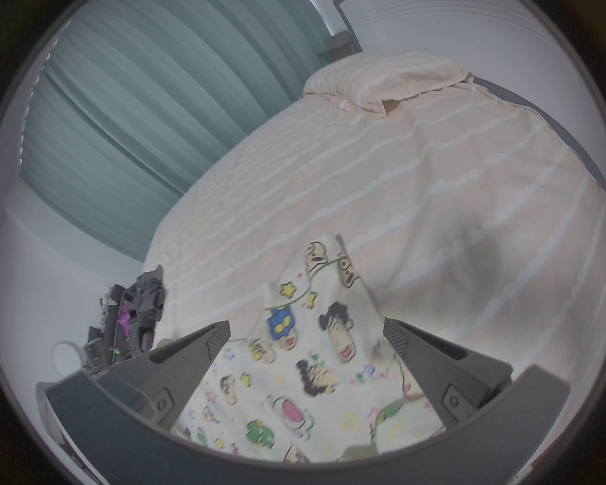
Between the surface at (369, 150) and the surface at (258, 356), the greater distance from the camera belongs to the surface at (369, 150).
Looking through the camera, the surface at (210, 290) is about 13.1 inches away.
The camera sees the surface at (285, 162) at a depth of 16.4 inches.
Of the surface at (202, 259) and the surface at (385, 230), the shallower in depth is the surface at (385, 230).
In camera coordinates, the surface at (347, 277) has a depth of 7.7 inches.
